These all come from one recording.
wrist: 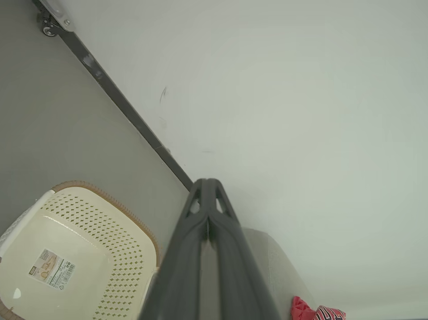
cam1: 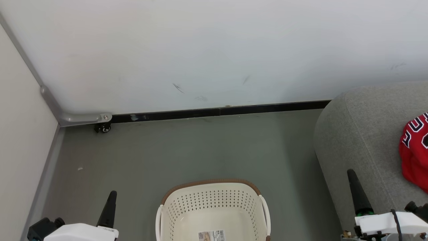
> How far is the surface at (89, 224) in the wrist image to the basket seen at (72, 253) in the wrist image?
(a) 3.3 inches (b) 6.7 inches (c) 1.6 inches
(a)
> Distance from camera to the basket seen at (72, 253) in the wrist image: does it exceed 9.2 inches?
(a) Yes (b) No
(a)
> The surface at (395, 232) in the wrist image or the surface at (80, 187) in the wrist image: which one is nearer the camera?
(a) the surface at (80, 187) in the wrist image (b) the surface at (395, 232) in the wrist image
(a)
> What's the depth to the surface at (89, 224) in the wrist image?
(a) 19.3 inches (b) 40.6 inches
(a)
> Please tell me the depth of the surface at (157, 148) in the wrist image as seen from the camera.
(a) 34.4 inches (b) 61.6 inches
(a)
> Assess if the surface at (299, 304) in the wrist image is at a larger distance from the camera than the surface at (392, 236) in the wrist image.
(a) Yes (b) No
(b)
